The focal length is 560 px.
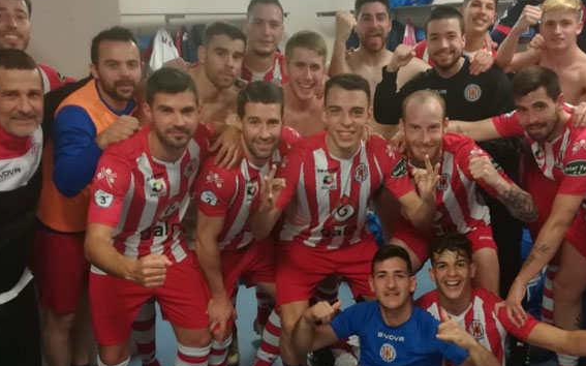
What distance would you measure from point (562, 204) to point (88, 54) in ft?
7.86

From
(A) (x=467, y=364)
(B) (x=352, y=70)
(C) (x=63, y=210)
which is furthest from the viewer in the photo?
(B) (x=352, y=70)

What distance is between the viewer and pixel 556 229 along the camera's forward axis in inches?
90.4

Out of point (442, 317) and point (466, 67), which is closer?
point (442, 317)

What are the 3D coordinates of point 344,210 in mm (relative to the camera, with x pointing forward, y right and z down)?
(2536, 236, 124)

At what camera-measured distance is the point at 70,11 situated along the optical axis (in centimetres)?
284

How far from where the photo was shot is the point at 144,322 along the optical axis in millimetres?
2695

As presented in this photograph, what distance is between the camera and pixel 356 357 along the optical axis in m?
2.95

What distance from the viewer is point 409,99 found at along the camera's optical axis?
245 centimetres

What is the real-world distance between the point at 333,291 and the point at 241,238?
0.58 meters

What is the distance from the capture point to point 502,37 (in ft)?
11.3

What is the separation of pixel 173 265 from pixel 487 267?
1.39m

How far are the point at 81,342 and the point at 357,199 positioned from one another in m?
1.56

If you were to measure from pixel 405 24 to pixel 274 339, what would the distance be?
398cm

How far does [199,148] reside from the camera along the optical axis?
7.90 ft

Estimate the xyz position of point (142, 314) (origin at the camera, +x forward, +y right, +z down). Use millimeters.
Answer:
(2682, -719, 627)

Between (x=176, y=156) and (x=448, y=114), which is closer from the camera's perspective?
(x=176, y=156)

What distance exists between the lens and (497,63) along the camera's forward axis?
2886 mm

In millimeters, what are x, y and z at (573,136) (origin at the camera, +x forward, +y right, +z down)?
(2273, 1152, -190)

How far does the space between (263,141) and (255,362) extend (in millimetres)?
1165

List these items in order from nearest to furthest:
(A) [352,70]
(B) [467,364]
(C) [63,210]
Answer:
(B) [467,364] → (C) [63,210] → (A) [352,70]

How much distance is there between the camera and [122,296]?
2.29 meters

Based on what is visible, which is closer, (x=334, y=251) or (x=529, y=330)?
(x=529, y=330)
